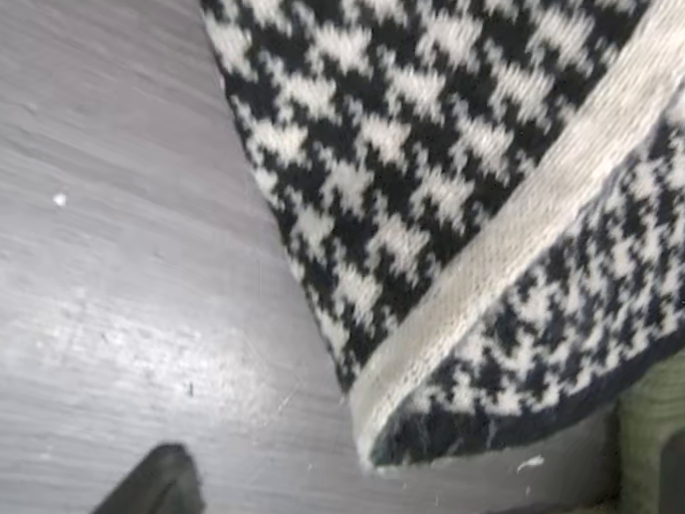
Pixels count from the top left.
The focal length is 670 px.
the point at (549,46) vs the point at (358,343) nearer - The point at (549,46).
est. distance the point at (301,82) to the point at (358,343) - 2.8 inches.
range to the point at (611,391) - 11.5 inches.
additional distance the point at (146,391) beyond the point at (288,116) - 1.7 inches.
depth of the point at (582,272) - 9.8 inches.
camera range to the point at (301,82) - 7.3 inches.
